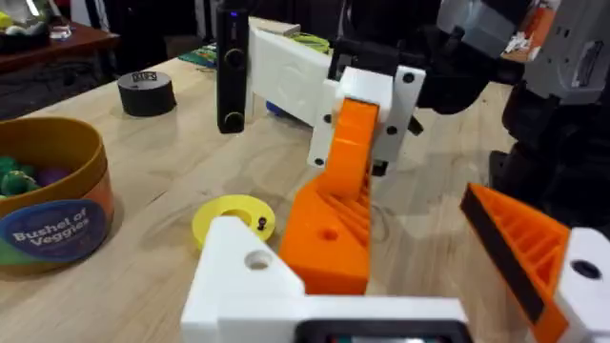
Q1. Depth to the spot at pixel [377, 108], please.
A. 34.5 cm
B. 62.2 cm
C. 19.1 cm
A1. C. 19.1 cm

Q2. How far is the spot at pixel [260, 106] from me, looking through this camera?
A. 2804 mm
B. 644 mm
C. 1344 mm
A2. B. 644 mm

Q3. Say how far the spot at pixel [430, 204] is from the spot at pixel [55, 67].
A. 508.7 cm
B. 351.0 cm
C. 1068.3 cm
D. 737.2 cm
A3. B. 351.0 cm

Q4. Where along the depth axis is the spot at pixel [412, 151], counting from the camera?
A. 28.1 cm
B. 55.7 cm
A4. B. 55.7 cm

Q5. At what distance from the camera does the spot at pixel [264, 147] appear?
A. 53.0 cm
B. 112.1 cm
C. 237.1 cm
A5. A. 53.0 cm

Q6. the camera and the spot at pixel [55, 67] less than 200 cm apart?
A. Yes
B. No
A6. B. No

